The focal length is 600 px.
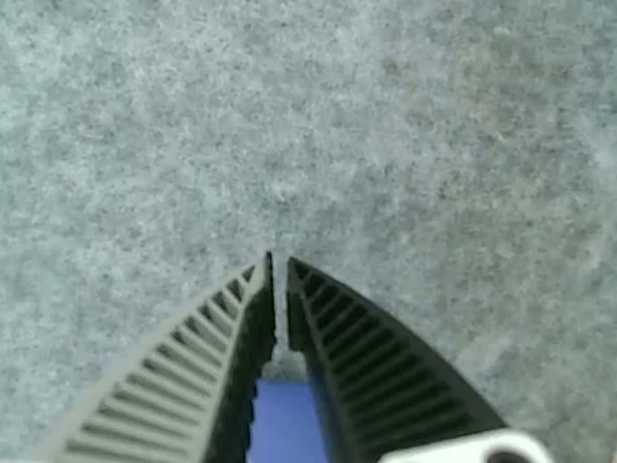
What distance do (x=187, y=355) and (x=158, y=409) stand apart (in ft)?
0.04

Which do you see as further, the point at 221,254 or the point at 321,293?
the point at 221,254

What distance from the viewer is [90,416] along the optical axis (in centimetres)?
8.5

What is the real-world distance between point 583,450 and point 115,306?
0.12 m

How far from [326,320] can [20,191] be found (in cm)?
8.2

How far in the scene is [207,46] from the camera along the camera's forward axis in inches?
5.72

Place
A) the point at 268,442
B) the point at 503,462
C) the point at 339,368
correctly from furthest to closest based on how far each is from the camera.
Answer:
1. the point at 268,442
2. the point at 339,368
3. the point at 503,462

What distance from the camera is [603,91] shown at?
0.15 meters

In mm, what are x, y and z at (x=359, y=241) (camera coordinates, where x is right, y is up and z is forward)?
(13, -2, 149)

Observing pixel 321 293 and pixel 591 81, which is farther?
pixel 591 81

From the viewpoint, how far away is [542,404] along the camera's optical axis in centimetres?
15.3

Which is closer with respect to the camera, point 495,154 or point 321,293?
point 321,293

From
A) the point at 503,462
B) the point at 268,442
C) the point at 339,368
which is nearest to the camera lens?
the point at 503,462

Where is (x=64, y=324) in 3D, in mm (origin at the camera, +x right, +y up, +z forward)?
(-58, -22, 146)

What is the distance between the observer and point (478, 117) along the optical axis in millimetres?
150

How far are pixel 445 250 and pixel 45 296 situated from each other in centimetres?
9.7

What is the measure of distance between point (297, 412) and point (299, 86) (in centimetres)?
7.8

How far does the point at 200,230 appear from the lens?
146mm

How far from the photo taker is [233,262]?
146 millimetres

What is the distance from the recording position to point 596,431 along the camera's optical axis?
15.4 centimetres

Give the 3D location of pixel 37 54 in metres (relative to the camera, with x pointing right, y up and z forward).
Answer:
(-0.064, 0.042, 0.144)

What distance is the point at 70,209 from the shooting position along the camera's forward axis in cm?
14.4

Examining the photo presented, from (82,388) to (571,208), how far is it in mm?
129
